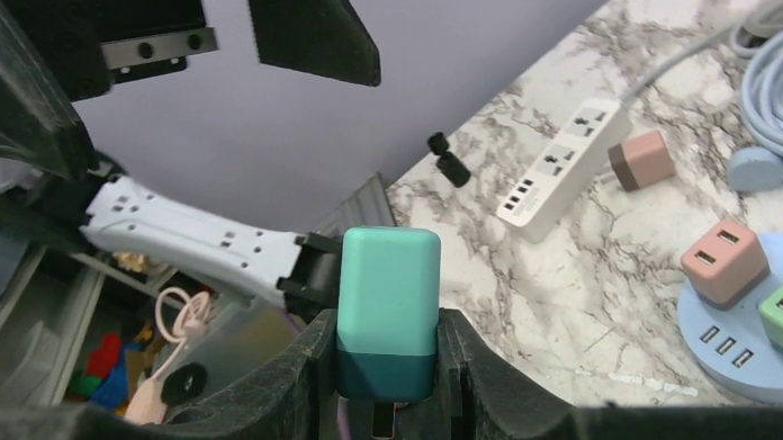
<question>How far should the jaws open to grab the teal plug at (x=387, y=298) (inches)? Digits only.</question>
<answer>1.0</answer>
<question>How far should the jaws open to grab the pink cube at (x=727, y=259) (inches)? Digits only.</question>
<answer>1.8</answer>
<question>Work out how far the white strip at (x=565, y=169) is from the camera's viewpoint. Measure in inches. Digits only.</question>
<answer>18.6</answer>
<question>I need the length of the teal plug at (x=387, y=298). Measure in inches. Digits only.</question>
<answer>1.8</answer>
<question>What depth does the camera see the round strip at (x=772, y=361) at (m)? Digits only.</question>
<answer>0.286</answer>
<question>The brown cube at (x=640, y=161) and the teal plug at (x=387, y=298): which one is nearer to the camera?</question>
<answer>teal plug</answer>
